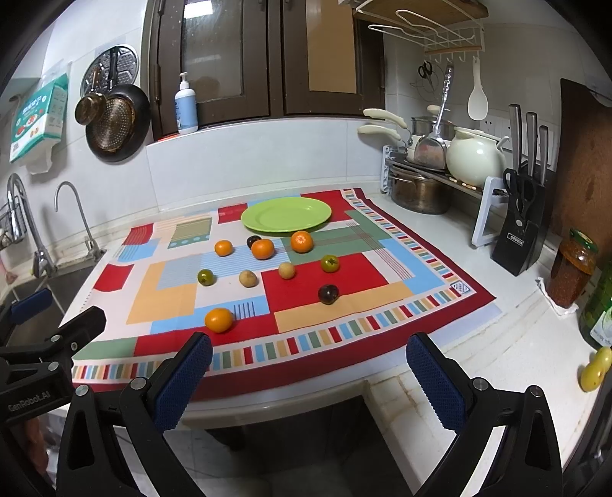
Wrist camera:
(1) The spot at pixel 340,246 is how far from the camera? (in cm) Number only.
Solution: 45.9
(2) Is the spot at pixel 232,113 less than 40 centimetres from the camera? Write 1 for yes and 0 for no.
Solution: 0
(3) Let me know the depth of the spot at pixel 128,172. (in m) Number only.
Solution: 0.493
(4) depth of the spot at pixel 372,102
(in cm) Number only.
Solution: 65.1
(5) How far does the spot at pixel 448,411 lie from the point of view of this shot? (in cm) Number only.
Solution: 6.0
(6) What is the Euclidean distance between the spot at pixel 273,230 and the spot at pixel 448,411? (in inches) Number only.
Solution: 18.1
